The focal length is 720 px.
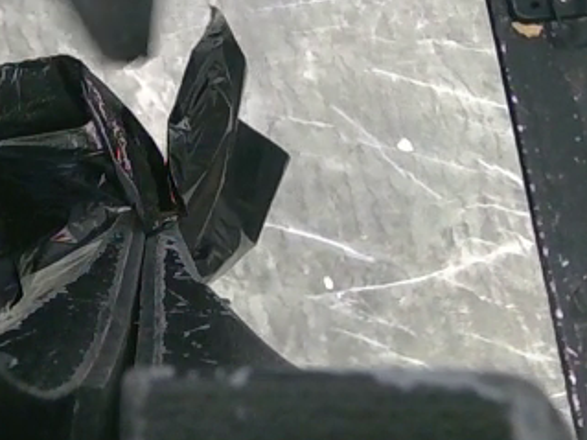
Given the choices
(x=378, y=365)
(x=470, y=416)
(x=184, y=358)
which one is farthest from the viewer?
(x=378, y=365)

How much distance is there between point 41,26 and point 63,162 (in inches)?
16.39

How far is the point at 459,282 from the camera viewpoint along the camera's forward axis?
48.1 cm

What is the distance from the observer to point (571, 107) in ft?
1.675

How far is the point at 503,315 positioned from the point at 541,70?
0.558ft

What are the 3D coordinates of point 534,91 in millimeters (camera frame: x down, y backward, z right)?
(-89, -512, 162)

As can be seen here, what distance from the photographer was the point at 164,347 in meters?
0.082

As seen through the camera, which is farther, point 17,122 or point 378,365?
point 378,365

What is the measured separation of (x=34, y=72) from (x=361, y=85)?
1.325 feet

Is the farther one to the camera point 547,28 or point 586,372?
point 547,28

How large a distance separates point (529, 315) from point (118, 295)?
0.419m

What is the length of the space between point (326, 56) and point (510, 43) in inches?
5.01

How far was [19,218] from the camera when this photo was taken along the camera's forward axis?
5.39 inches

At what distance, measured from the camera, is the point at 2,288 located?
145 mm

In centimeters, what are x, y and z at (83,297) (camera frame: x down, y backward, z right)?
(1.1, -9.7, -2.9)

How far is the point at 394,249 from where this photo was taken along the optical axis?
483 millimetres

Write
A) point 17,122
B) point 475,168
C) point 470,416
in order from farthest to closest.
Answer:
point 475,168, point 17,122, point 470,416

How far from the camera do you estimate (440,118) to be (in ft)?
1.656

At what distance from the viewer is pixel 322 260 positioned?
0.477 meters

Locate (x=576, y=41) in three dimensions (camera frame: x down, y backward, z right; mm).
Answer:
(-123, -517, 192)

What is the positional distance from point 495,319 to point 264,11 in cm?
25.8

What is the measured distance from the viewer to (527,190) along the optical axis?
1.644 feet

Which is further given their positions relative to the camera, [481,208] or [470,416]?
[481,208]
